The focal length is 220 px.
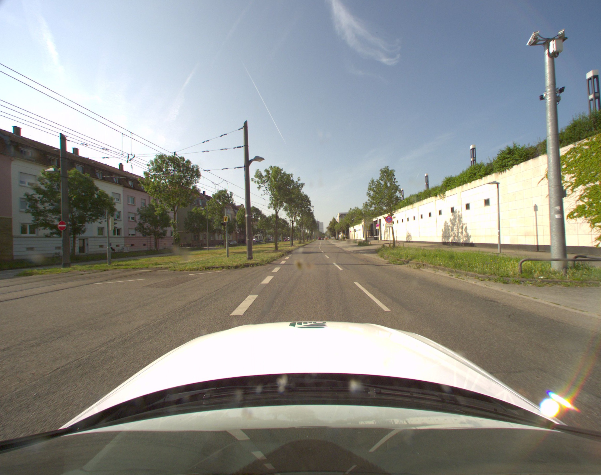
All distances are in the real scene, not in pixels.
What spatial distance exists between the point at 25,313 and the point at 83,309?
105 centimetres

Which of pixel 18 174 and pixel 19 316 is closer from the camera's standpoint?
pixel 19 316

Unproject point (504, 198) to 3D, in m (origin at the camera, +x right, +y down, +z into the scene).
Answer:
(14.69, -2.75, 16.50)

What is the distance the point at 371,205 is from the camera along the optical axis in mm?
24418

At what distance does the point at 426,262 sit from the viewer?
11.2 m

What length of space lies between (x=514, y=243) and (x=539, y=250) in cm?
190

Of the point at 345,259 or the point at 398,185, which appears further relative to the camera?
the point at 398,185

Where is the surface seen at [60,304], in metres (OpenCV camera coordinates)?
(-6.02, 1.65, 5.54)

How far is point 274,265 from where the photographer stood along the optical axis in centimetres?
1312

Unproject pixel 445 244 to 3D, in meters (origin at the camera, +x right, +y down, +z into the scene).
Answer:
(15.48, 0.88, 24.75)

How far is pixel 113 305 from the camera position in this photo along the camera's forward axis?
5425 millimetres

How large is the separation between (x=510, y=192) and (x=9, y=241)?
166ft

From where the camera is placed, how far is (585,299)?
200 inches

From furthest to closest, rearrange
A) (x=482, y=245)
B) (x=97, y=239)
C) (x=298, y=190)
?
(x=97, y=239) > (x=298, y=190) > (x=482, y=245)

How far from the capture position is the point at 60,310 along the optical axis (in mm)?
5098

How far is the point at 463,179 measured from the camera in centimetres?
2130

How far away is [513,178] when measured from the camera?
15752mm

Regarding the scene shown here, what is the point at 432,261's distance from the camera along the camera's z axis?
35.4 ft

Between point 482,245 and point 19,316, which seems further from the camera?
point 482,245

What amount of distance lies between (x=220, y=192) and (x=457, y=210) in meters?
31.8

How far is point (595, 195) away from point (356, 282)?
13.4m

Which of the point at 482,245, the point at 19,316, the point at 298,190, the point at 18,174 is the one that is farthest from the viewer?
the point at 18,174

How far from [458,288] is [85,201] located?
32636 mm
